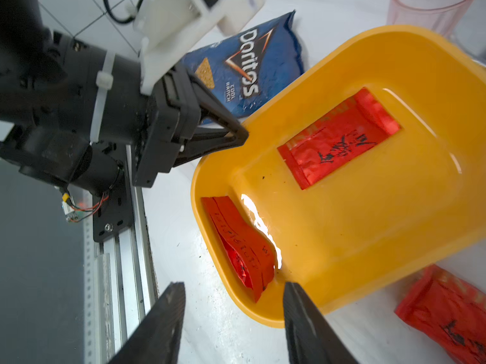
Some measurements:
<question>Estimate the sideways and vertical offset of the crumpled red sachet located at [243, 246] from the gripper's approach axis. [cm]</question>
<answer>Move the gripper 0.7 cm right and 7.5 cm down.</answer>
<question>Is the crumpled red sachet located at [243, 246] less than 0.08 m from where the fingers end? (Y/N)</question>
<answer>N.</answer>
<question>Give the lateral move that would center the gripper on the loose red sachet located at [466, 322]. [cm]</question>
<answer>Something like 17.8 cm right.</answer>
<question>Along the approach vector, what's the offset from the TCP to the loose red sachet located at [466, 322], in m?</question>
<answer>0.039 m along the approach axis.</answer>
